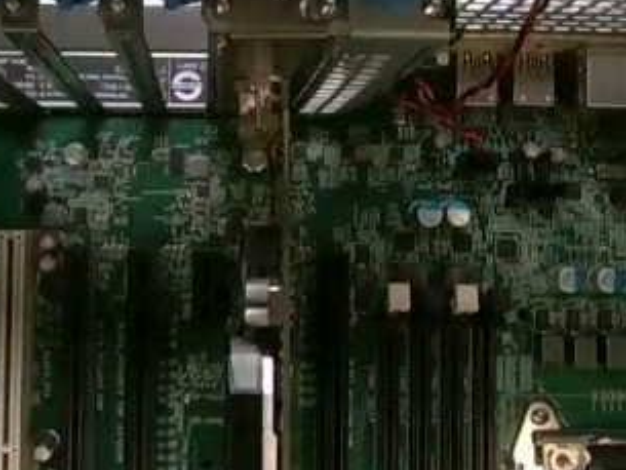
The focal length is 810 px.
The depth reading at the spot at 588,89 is 25.2 cm.
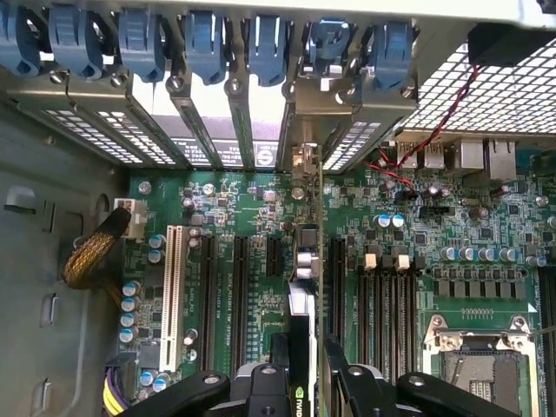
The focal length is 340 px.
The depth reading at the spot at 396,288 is 22.1 cm.
